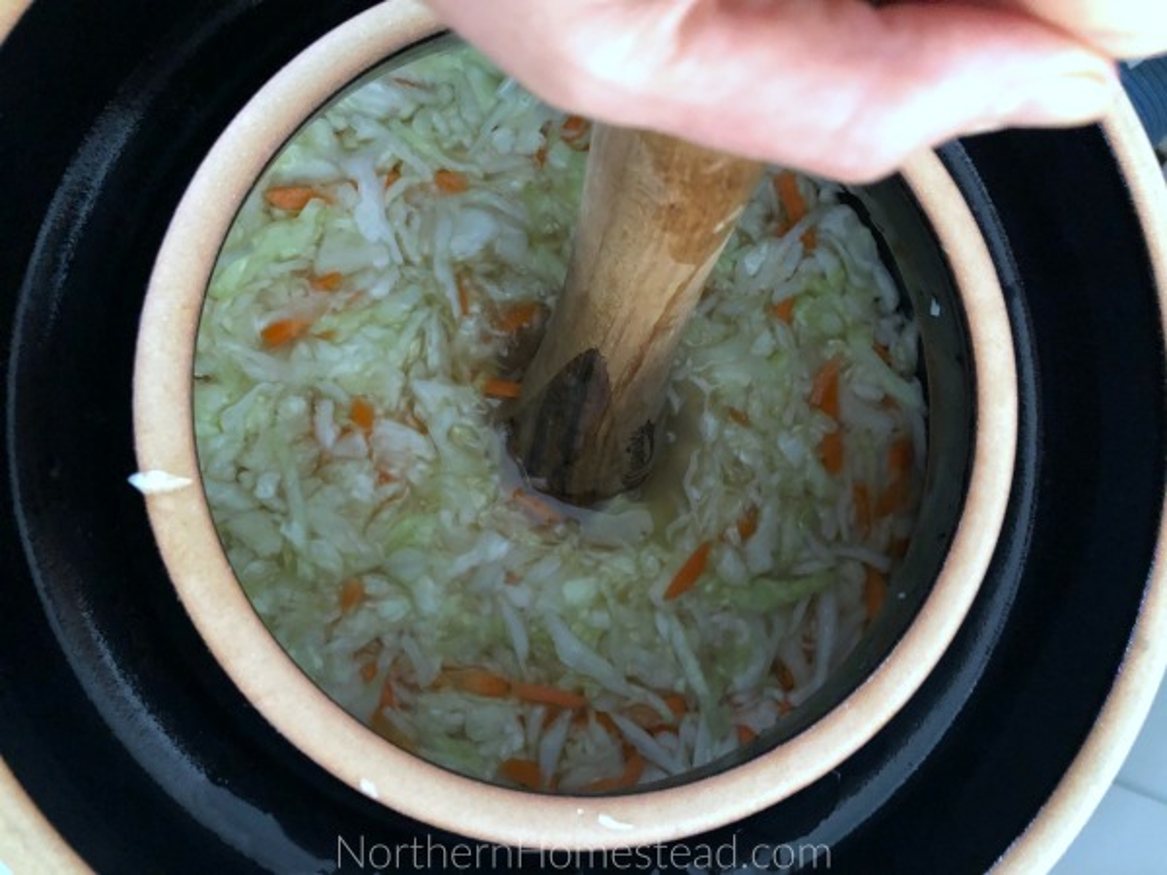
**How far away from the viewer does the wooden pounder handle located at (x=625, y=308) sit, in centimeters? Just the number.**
39.1

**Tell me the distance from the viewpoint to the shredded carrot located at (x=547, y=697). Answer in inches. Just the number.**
17.9

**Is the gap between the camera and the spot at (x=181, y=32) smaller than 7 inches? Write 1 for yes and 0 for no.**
0

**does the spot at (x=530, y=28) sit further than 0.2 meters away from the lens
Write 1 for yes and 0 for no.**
1

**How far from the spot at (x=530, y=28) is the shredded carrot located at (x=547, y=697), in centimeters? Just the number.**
21.7

